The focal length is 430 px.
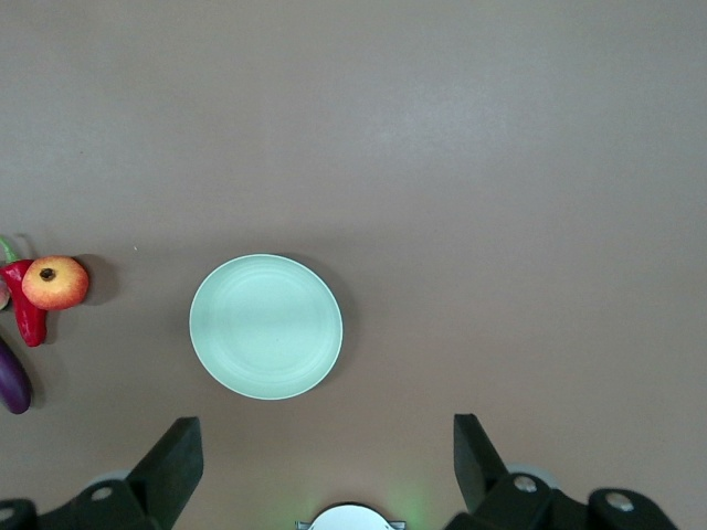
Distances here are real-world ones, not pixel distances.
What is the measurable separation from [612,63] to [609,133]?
88 millimetres

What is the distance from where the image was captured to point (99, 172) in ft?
1.99

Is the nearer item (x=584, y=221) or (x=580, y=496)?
(x=584, y=221)

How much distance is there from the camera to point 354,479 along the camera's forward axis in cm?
70.3

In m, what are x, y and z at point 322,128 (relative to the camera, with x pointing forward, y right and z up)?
(0.585, -0.047, 0.189)

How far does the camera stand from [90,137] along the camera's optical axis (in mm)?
597

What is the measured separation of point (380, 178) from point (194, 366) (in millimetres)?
406

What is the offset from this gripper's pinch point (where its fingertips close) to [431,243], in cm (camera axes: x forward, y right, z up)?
(45.0, 11.9, 9.3)

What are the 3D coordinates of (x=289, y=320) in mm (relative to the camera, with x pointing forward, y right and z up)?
(637, -98, -80)

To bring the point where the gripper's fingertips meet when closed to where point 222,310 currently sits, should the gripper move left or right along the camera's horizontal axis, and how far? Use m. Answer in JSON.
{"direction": "left", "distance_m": 0.188}

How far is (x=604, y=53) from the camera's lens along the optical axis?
552 mm

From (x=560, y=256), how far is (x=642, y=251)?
0.12 meters

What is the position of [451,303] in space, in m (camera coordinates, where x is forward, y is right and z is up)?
(0.632, 0.140, -0.054)

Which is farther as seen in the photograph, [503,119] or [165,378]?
[165,378]

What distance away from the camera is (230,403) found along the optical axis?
680mm

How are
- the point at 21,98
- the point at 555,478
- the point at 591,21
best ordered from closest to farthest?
the point at 591,21, the point at 21,98, the point at 555,478

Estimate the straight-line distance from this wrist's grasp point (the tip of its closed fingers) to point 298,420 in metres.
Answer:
0.56

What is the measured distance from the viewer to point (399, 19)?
55.2 cm

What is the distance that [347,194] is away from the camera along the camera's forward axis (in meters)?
0.60

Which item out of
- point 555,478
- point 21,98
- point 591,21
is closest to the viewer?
point 591,21

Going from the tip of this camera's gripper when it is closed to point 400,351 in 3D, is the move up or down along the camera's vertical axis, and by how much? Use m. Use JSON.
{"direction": "down", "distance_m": 0.069}

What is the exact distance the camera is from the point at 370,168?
59.4 cm

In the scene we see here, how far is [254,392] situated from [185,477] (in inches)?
21.03

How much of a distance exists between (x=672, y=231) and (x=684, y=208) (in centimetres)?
3.5

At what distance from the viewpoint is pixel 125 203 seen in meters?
0.61

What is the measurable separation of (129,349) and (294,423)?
28.3cm

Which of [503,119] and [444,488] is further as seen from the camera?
[444,488]
